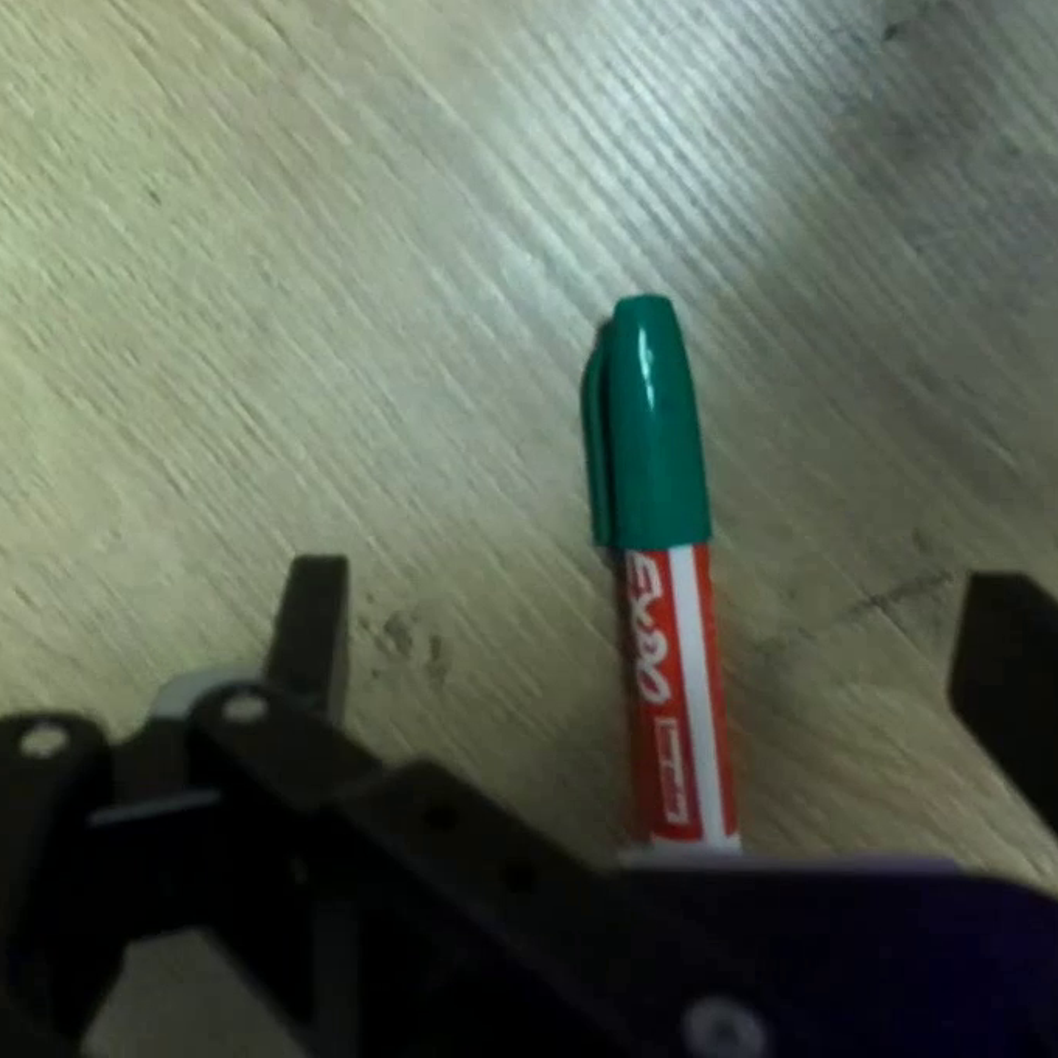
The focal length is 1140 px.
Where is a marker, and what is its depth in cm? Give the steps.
Position in the image: (637, 400)
Endpoints: (624, 300), (690, 843)
Span in the image = √((690 - 624)² + (843 - 300)²) = 547 px
Actual span ≈ 11.1 cm
Depth = focal length · actual span / span in the image = 1140 · 11.1 / 547 = 23.1 cm
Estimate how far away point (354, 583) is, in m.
0.250
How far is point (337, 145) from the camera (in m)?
0.249
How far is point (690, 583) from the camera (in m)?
0.229
